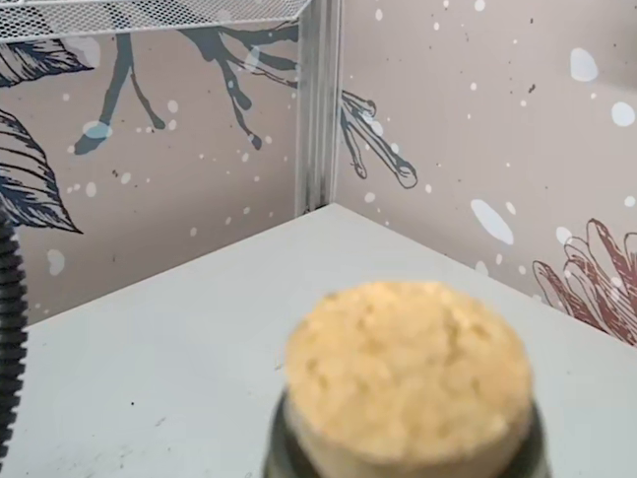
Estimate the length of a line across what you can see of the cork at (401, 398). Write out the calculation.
Physical size ≈ 2.2 cm
Endpoints: (286, 398), (534, 398)
Apparent size = 534 - 286 = 248 px
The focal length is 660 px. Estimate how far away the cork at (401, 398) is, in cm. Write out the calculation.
Depth = focal length · physical size / apparent size = 660 · 2.2 / 248 = 5.9 cm
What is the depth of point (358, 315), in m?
0.07
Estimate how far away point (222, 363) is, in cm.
58.1
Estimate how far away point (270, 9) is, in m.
0.72
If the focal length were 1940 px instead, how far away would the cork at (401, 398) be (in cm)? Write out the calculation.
Depth = focal length · physical size / apparent size = 1940 · 2.2 / 248 = 17.2 cm
